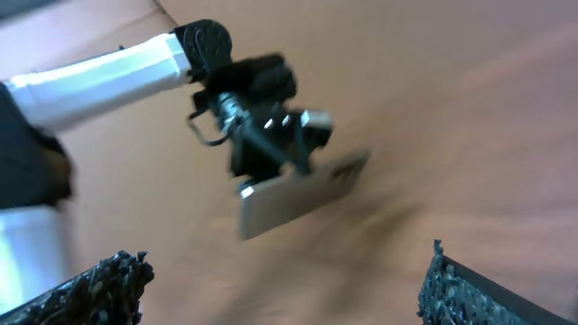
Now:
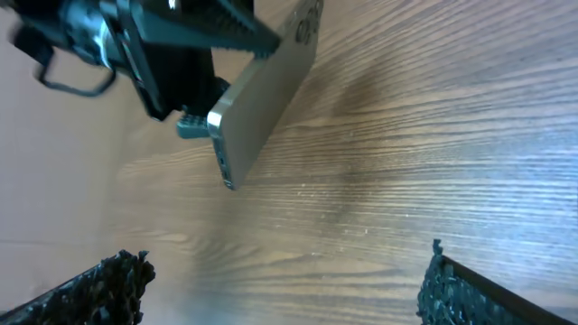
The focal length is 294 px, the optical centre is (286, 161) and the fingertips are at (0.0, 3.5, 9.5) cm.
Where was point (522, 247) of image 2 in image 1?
out of view
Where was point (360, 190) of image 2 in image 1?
[370, 280]
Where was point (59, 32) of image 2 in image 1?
[215, 106]
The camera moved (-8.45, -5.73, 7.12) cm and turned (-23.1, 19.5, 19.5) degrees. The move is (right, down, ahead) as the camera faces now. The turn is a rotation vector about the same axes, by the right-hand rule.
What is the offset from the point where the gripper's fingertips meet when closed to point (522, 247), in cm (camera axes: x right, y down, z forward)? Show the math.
Same point in image 1: out of view, so can't triangulate
Depth by eye ≈ 20.6 cm
Right of the camera ≈ 16.8 cm
Down from the camera ≈ 6.1 cm
Offset = (right, down, depth) - fingertips = (16.8, 6.1, 20.6) - (0.0, 3.5, 9.5) = (16.8, 2.6, 11.1) cm
Between the fingers? no
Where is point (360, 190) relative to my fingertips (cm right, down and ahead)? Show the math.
Same point in image 1: (370, 280)
Lens distortion: small
With the camera's turn undone = (370, 280) rotated by (23.1, -19.5, -19.5) degrees = (278, 140)
Parallax in x = 278 - 360 = -82 px
Pixels from centre = 278 - 286 = -8 px
Depth = (focal length · move right - pixels from centre · move ahead) / parallax = (294 · (-8.45) - (-8) · 7.12) / (-82) = (-2484.3 - (-56.96)) / (-82) = -2427.34 / (-82) = 29.6 cm
Right of the camera = (x - centre x) · depth / focal length = (360 - 286) · 29.6 / 294 = 7.5 cm
Down from the camera = (y - centre y) · depth / focal length = (190 - 161) · 29.6 / 294 = 2.9 cm
Offset = (right, down, depth) - fingertips = (7.5, 2.9, 29.6) - (0.0, 3.5, 9.5) = (7.5, -0.6, 20.1) cm
Between the fingers? no
